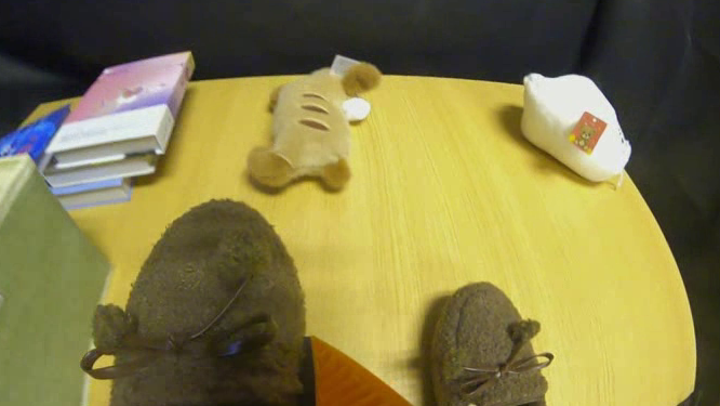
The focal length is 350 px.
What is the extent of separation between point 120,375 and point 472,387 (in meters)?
0.21

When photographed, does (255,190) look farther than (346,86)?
No

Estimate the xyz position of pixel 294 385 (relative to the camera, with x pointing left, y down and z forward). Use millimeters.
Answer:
(18, 67, 98)

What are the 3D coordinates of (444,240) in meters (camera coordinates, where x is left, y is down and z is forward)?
(-0.091, 0.046, 0.368)

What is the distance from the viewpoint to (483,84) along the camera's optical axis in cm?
61.5

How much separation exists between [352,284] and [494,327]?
141 mm

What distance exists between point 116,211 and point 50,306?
191 millimetres

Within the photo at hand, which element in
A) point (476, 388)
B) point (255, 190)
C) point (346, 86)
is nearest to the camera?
point (476, 388)

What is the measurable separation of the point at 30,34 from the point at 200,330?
0.85 meters

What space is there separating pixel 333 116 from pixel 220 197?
0.17m

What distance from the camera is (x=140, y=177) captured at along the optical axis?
40.3cm

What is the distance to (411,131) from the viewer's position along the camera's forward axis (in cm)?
49.4

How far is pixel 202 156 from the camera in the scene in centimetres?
43.4

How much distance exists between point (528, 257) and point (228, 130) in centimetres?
43.4

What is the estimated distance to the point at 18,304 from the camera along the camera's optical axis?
158mm

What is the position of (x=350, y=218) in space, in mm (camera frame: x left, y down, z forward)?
(9, 19, 380)

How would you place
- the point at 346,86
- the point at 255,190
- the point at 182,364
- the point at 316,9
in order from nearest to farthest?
the point at 182,364
the point at 255,190
the point at 346,86
the point at 316,9

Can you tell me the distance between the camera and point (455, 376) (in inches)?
8.40

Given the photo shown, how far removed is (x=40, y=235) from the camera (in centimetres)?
19.9

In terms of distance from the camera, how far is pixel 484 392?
19.5cm

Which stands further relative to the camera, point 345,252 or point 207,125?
point 207,125

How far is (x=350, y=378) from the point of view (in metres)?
0.11

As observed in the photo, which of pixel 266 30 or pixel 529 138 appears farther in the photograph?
pixel 266 30
